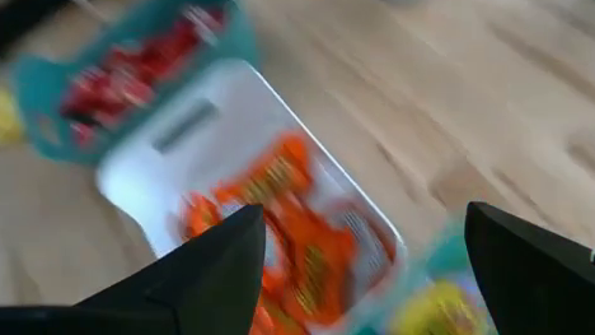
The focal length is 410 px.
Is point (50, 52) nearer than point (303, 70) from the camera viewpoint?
No

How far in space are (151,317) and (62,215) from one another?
0.414m

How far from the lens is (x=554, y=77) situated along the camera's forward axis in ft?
0.985

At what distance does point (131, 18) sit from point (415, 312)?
0.375m

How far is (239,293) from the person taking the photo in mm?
87

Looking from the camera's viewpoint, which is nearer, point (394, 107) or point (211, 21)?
point (394, 107)

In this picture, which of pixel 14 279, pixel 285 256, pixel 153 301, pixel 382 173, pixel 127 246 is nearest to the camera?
pixel 153 301

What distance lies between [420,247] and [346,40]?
199 millimetres

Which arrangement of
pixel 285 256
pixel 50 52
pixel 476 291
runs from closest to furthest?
pixel 476 291 < pixel 285 256 < pixel 50 52

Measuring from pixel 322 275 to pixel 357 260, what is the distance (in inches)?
1.03

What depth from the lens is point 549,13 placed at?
31.8 cm

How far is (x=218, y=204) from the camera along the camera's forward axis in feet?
1.076

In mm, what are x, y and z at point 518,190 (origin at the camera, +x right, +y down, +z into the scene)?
(159, 17, 284)

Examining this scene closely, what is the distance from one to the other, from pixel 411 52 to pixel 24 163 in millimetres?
411

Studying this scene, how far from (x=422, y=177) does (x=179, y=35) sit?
0.860 ft

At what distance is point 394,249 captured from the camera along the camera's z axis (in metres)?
0.264

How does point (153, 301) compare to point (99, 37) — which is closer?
point (153, 301)

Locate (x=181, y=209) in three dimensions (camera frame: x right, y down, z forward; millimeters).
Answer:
(-91, 33, 338)

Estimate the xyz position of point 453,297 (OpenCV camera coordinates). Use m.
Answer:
(0.092, 0.076, 0.239)

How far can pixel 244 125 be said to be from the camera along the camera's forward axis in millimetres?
352

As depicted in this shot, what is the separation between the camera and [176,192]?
1.171 ft

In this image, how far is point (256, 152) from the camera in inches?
14.00

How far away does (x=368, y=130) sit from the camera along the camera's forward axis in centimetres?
33.9
